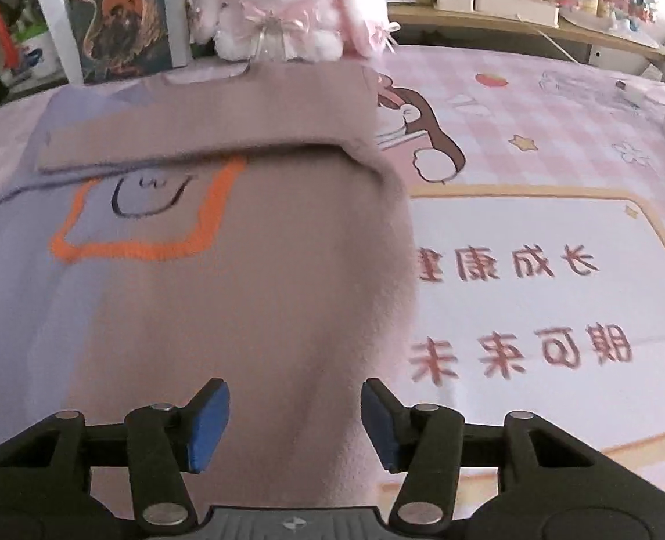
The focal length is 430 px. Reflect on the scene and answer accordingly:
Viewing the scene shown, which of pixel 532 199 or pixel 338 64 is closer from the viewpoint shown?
pixel 532 199

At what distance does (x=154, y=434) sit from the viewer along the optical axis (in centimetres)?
7.7

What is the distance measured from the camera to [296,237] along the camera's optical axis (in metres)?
0.260

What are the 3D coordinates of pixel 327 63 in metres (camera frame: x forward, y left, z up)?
(0.425, 0.002, 0.220)

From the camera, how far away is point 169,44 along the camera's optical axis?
454 millimetres

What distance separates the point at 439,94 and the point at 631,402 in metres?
0.333

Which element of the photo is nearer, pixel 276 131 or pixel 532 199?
pixel 532 199

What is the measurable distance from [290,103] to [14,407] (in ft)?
1.049

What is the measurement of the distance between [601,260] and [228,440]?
0.250m

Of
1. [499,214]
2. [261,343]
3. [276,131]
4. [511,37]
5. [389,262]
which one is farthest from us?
[511,37]

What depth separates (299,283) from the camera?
0.772ft

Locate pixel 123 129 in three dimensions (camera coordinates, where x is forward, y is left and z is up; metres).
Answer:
(0.353, 0.190, 0.132)

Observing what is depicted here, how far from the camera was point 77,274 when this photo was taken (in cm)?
24.6

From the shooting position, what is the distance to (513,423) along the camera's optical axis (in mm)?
84

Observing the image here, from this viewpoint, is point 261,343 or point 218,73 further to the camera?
point 218,73

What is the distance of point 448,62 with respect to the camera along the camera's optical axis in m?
0.468

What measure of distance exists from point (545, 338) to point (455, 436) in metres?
0.161

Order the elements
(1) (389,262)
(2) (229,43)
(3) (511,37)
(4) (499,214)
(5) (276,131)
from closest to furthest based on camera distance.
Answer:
(1) (389,262), (4) (499,214), (5) (276,131), (2) (229,43), (3) (511,37)

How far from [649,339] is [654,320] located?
0.69 inches

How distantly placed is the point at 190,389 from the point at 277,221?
0.122 metres

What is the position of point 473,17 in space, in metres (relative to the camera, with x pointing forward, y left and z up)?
(0.493, -0.198, 0.340)

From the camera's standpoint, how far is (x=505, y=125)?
0.362 m

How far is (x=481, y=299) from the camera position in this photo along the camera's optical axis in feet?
0.766
